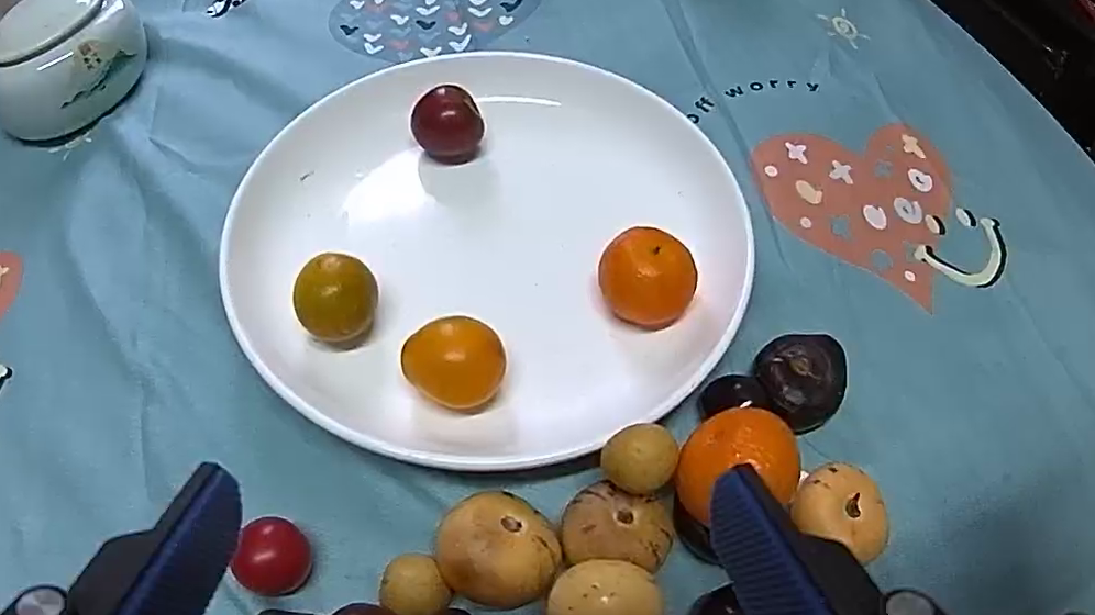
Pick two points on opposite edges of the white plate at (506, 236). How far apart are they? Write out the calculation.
Real size ≈ 24.9 cm
Edge pixels: (220, 261), (753, 261)
Apparent size = 753 - 220 = 533 px
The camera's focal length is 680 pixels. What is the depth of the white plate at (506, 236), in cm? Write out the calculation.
Distance = focal length × real size / apparent size = 680 × 24.9 / 533 = 31.8 cm
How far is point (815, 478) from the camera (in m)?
0.233
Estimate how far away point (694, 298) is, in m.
0.306
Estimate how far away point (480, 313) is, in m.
0.314
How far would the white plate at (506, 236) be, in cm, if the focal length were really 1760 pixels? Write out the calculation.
Distance = focal length × real size / apparent size = 1760 × 24.9 / 533 = 82.2 cm
